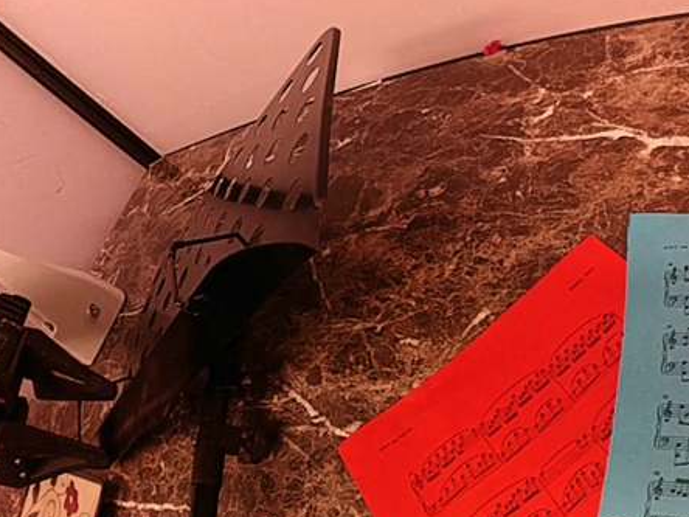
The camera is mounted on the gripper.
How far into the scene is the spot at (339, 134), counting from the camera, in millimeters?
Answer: 555 mm
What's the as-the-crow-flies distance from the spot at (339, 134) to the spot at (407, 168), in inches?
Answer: 5.1 in
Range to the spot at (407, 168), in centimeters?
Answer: 45.3 cm
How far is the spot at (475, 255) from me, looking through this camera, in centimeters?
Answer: 35.6 cm
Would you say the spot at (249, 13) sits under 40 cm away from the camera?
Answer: no
